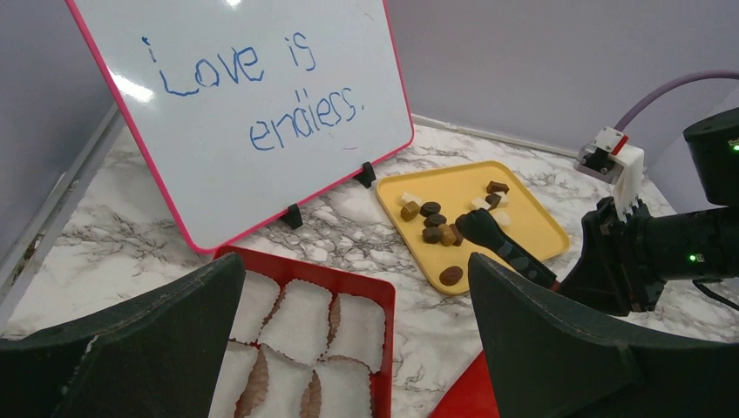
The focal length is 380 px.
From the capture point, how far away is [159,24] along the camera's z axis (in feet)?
1.231

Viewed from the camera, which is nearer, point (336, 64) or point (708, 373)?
point (708, 373)

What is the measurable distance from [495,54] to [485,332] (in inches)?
27.35

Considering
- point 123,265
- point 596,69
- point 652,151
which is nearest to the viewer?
point 123,265

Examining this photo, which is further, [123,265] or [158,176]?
[123,265]

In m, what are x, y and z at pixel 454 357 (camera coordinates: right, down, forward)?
(0.099, 0.175, 0.457)

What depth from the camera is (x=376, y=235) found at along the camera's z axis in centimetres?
54.6

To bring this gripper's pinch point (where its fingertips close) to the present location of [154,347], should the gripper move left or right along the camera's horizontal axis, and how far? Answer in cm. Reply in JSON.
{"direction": "left", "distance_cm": 4.3}

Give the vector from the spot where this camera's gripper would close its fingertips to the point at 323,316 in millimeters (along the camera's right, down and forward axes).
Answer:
(-47, 95, 268)

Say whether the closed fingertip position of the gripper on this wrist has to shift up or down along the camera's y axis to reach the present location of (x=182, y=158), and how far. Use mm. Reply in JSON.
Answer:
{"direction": "up", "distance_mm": 77}

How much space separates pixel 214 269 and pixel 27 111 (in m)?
0.472

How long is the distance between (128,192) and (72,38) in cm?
21.8

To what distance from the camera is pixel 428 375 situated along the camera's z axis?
43.4 cm

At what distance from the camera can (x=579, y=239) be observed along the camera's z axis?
0.681 m

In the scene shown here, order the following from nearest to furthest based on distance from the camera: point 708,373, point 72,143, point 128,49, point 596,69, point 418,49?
point 708,373 → point 128,49 → point 72,143 → point 418,49 → point 596,69

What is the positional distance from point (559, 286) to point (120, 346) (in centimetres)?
41.0

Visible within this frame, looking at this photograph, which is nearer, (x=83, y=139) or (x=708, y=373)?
(x=708, y=373)

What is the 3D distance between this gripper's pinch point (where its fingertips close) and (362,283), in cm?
28.9

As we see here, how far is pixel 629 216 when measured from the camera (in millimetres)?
330

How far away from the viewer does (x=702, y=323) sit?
63.0 centimetres

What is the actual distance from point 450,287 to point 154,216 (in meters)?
0.393

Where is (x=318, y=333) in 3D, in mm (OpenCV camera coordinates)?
(-58, 128, 405)

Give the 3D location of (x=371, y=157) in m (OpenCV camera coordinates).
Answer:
(-0.002, -0.089, 0.599)

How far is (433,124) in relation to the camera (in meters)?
0.787

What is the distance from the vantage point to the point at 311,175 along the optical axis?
0.519 meters

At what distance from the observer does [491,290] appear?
4.77 inches

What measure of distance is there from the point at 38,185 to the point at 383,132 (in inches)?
18.18
